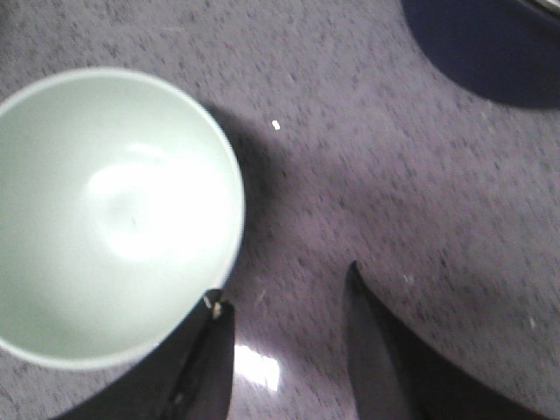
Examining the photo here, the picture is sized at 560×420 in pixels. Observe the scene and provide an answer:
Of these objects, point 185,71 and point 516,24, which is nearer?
point 516,24

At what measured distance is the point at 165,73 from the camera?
250 mm

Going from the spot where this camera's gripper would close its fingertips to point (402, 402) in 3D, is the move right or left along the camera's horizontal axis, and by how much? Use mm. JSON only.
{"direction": "right", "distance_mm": 18}

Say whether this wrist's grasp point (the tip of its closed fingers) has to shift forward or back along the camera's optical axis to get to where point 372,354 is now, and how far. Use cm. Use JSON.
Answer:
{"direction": "back", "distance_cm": 3.1}

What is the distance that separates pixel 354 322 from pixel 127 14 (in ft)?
0.781

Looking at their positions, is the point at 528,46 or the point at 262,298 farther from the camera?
the point at 262,298

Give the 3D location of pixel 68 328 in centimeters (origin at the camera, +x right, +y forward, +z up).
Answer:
(-9.9, 19.9, -5.9)

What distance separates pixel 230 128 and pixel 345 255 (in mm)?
96

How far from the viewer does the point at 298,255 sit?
0.749ft

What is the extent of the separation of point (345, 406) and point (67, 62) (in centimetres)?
24.6

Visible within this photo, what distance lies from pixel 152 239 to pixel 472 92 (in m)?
0.193

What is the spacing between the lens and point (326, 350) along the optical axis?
21.9 cm

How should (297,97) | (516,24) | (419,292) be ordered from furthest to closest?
(297,97)
(419,292)
(516,24)

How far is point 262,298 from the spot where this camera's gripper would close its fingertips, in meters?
0.111

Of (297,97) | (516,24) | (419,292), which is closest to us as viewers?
(516,24)

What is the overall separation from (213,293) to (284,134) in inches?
5.77

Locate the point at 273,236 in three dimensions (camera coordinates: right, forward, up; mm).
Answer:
(-5, 231, -19)

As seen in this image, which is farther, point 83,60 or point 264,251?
point 83,60

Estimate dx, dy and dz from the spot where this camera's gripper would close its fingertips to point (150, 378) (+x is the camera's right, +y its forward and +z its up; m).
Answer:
(-0.023, -0.044, 0.002)

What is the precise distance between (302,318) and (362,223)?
5.9 cm

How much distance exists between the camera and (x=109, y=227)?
0.767 feet

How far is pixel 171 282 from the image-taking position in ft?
0.735

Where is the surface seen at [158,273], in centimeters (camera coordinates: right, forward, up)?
(-6.6, 22.8, -3.8)

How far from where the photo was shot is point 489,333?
0.713 ft

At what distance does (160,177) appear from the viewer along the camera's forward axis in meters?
0.236

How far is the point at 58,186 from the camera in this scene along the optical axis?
22.6 cm

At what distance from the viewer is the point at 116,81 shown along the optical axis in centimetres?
20.4
